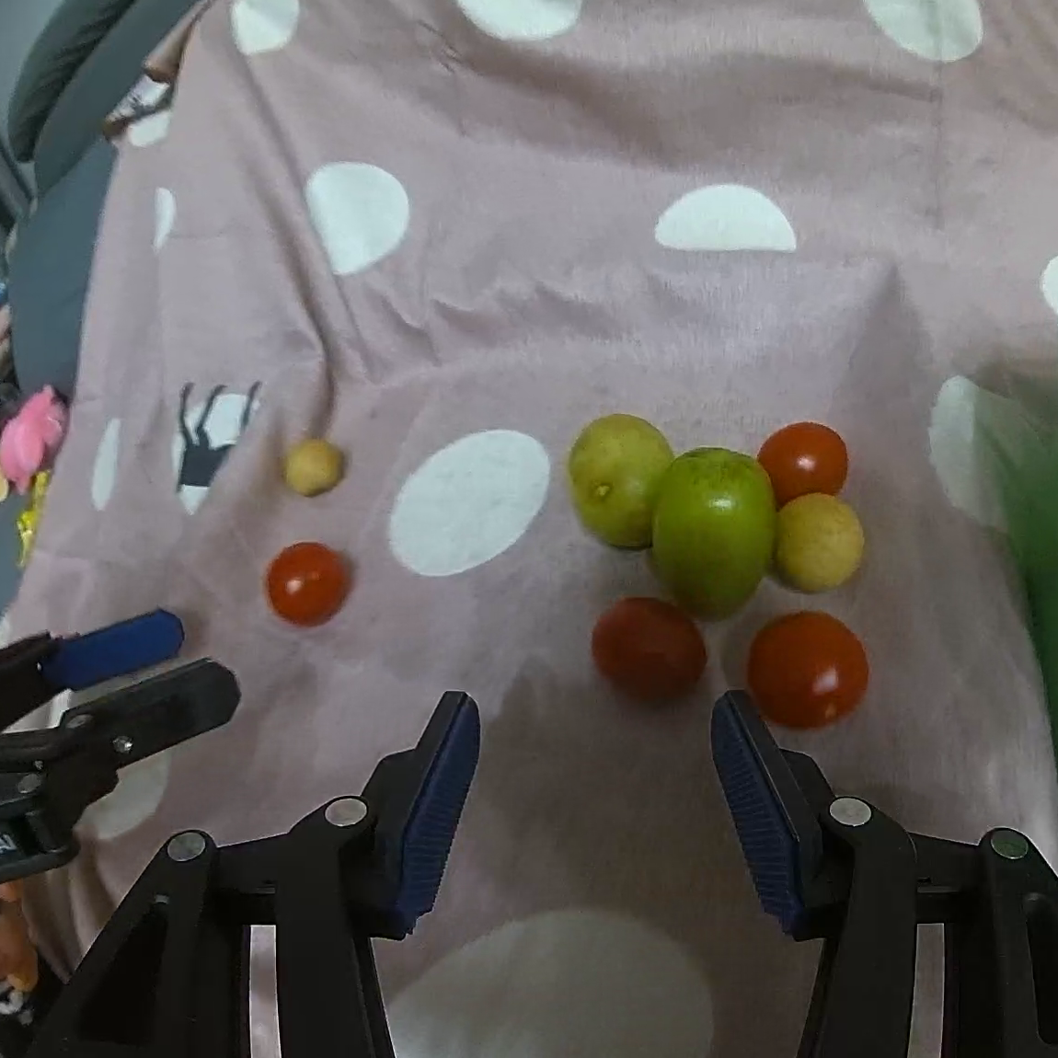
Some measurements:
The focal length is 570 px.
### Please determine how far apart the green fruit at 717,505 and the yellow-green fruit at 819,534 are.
~2.9 centimetres.

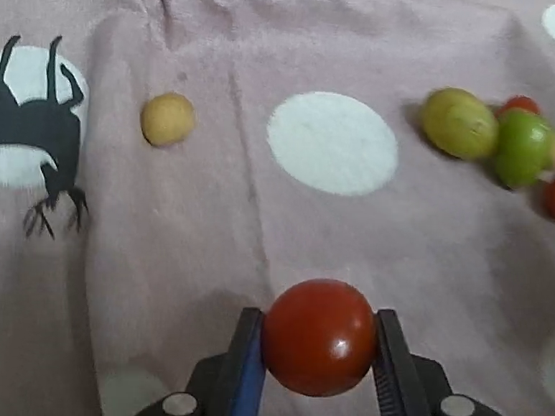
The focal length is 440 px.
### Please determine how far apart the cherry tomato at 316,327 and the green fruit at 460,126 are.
~15.5 centimetres.

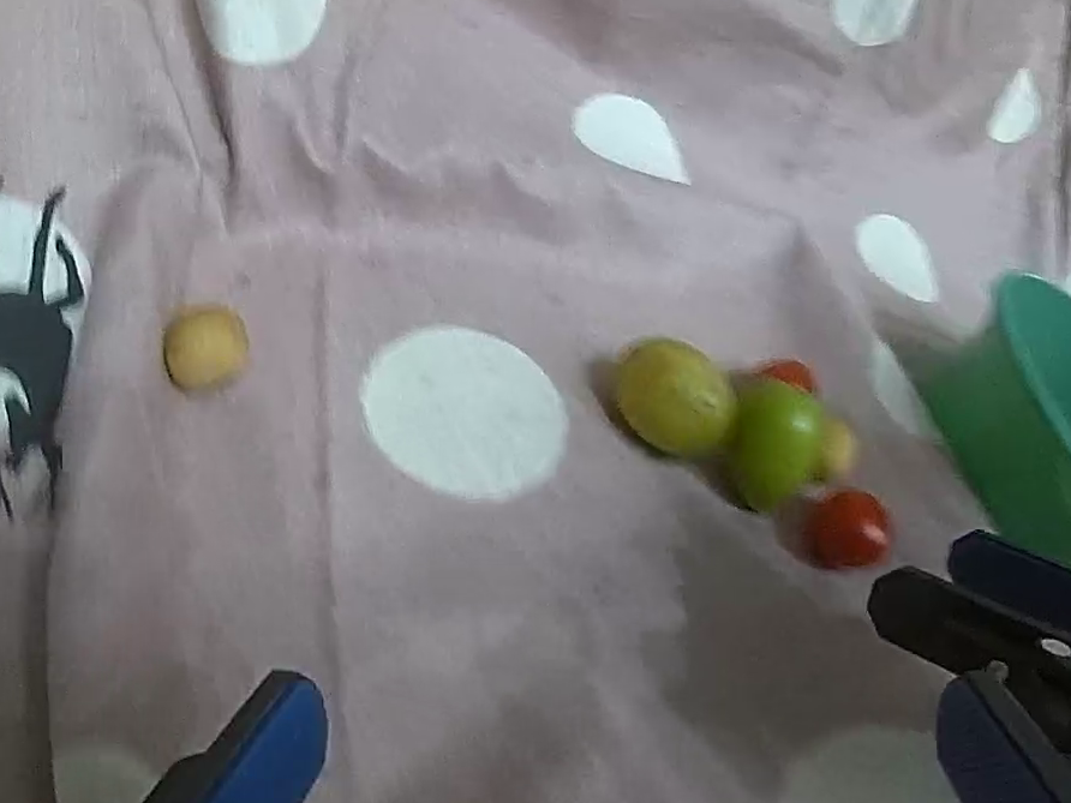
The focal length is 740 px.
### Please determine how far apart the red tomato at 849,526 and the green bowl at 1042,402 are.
~8.5 centimetres.

